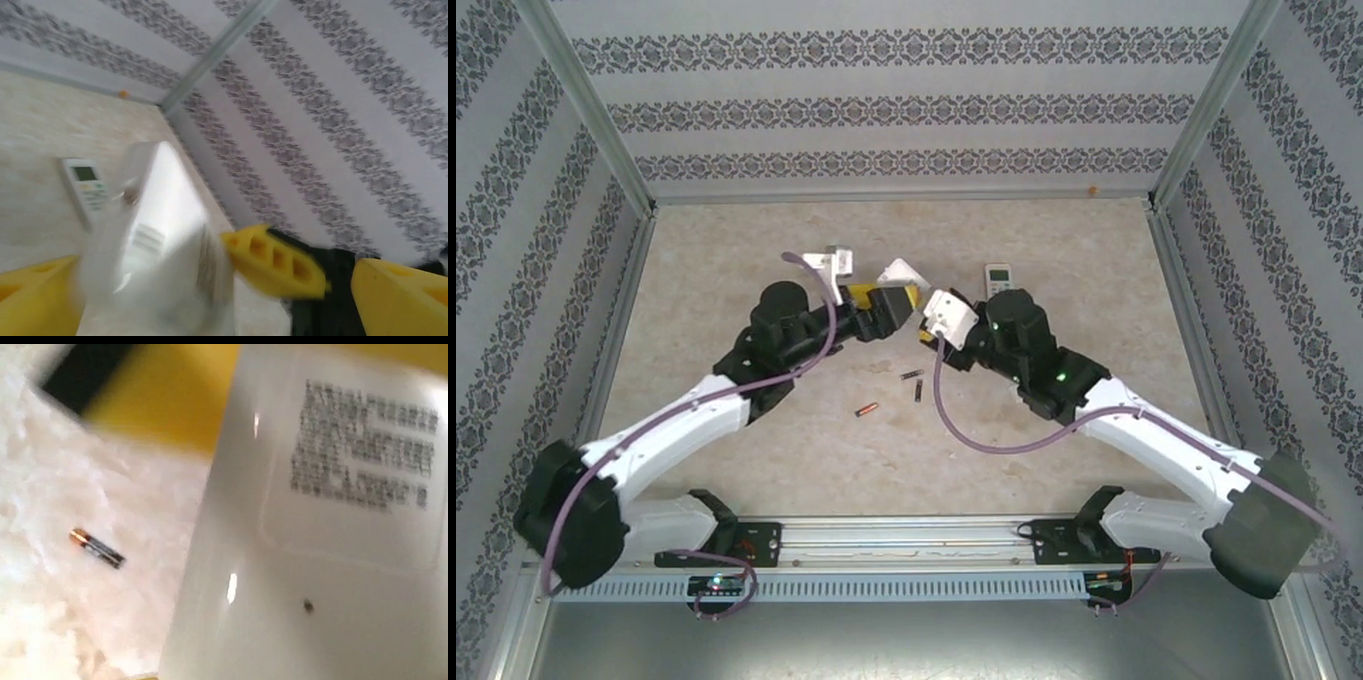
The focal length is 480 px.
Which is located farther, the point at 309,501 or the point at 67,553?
the point at 67,553

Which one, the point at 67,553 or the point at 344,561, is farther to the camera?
the point at 67,553

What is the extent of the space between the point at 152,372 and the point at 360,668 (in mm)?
86

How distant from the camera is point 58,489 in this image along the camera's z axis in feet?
1.28

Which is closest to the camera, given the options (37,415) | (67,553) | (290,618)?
(290,618)

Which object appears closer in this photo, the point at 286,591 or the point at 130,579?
the point at 286,591

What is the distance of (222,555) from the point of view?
3.14 inches

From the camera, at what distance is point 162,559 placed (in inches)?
15.15

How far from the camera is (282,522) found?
0.262 feet

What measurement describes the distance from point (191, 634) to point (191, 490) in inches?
14.36

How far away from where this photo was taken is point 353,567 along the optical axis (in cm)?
7.8

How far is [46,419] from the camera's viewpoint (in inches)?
16.93

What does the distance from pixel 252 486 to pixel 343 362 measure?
3.0 centimetres

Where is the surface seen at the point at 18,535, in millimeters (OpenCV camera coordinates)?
(-147, 17, 355)

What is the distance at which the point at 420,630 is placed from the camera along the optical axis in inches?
3.01

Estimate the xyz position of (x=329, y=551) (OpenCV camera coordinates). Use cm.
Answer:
(1.8, 0.7, 7.8)

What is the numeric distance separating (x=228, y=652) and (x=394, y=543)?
0.108 ft

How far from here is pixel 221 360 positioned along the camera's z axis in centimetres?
11.9

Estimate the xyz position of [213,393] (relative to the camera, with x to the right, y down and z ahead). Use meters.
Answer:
(-0.003, -0.030, 0.120)

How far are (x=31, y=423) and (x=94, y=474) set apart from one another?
0.07 m

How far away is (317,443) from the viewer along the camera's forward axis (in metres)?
0.08

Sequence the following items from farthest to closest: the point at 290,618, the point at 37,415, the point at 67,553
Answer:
the point at 37,415 → the point at 67,553 → the point at 290,618

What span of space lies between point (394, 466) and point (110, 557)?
30.7 centimetres
